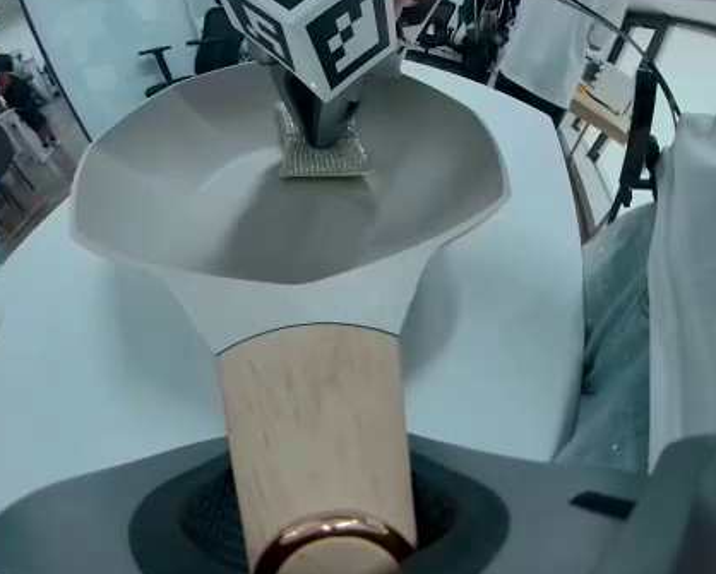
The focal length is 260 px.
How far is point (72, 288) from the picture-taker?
156mm

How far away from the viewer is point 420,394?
0.544ft

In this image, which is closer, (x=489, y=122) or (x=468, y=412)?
(x=468, y=412)

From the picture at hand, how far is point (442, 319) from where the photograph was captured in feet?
0.652

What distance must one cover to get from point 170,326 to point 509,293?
10.99 inches

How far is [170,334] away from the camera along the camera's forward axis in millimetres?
153

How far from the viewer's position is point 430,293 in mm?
210

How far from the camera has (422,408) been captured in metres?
0.161

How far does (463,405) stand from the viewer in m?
0.166

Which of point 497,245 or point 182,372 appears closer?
point 182,372

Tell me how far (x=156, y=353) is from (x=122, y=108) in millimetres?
2257

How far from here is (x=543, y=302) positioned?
221 millimetres

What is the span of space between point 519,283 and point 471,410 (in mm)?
129

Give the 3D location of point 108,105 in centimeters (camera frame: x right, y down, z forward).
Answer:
(-162.0, -130.7, 106.5)

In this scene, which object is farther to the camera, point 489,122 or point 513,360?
point 489,122

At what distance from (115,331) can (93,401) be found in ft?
0.189

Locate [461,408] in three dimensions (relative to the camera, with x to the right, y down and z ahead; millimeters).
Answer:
(73, 82, 165)

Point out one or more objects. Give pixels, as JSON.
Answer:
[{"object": "yellowish mesh scrubber", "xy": [322, 160]}, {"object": "cream pan", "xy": [221, 192]}]
